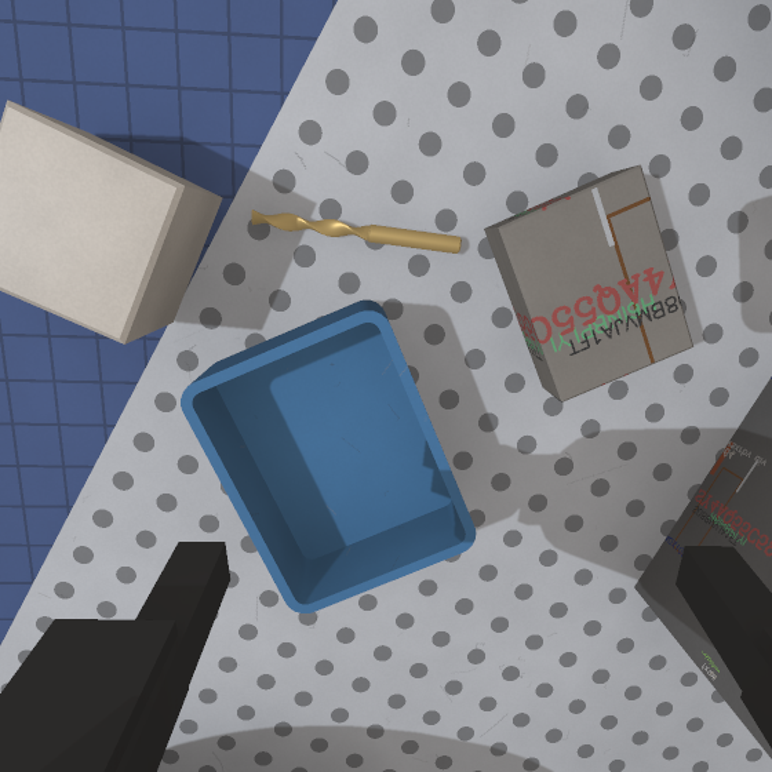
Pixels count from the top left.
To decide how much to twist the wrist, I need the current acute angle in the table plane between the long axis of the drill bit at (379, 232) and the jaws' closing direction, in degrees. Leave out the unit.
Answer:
8
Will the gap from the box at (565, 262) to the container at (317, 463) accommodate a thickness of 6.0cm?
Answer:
no
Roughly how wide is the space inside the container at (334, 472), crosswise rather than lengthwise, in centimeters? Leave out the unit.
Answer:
5.7
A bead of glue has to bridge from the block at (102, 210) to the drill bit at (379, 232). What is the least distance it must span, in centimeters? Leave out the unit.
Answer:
1.0
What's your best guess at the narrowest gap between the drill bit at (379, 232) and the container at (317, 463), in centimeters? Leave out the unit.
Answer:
1.8
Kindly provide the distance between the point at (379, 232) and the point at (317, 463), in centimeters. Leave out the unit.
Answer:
7.9
